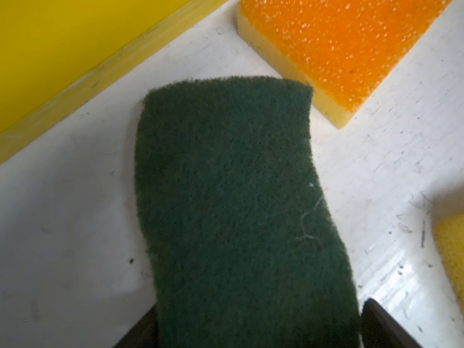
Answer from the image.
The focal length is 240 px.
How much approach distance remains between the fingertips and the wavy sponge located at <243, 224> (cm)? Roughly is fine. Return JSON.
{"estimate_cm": 1}
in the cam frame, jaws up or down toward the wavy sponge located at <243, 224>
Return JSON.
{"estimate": "up"}
